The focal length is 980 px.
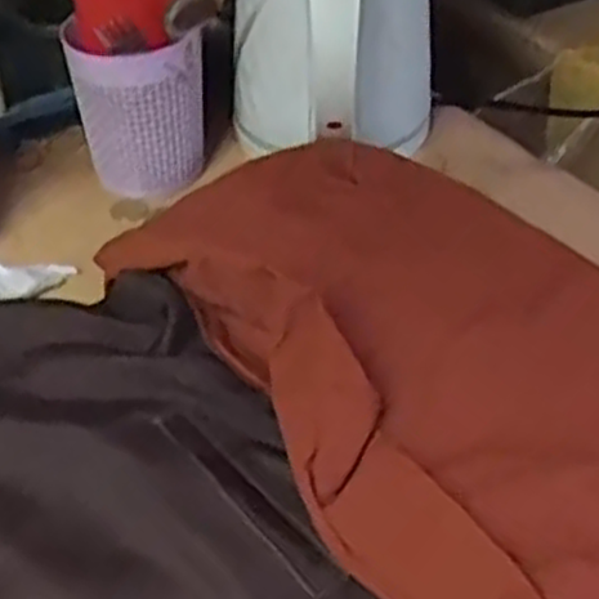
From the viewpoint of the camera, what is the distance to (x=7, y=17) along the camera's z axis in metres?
0.809

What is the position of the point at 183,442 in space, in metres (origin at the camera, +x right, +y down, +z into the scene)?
(-0.063, 0.078, 0.530)

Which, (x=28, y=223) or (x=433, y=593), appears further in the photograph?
(x=28, y=223)

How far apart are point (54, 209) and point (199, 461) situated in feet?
0.899

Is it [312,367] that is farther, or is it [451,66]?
[451,66]

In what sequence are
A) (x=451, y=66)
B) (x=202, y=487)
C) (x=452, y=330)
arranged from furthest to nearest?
(x=451, y=66)
(x=452, y=330)
(x=202, y=487)

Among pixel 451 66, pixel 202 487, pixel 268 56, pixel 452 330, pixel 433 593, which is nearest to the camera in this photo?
pixel 433 593

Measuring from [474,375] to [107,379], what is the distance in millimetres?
207

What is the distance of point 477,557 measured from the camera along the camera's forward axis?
448mm

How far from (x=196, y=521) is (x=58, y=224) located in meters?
0.294

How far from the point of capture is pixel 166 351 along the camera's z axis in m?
0.565

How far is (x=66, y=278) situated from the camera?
650 millimetres

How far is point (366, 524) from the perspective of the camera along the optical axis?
1.558 feet

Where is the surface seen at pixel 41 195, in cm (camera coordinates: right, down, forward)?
(-19.5, -7.9, 72.7)

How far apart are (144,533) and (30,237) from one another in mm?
291

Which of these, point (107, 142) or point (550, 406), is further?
point (107, 142)

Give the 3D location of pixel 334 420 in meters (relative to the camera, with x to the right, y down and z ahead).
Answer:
(0.018, 0.063, 0.515)

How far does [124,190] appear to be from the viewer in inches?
28.07

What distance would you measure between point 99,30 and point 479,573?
1.302 feet

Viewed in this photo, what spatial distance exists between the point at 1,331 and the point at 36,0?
339 millimetres

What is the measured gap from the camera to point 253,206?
645 millimetres

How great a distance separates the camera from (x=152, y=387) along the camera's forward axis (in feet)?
1.819

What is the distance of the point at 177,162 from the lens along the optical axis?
714 mm
